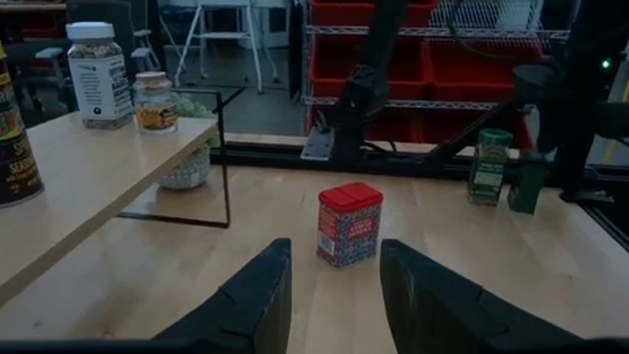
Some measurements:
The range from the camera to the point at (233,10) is 5.0 meters.
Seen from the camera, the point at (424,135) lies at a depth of 2.1 meters.
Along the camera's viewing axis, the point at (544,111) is 0.5 meters out.
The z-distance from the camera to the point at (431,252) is 0.5 meters.
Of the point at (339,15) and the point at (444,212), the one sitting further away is the point at (339,15).
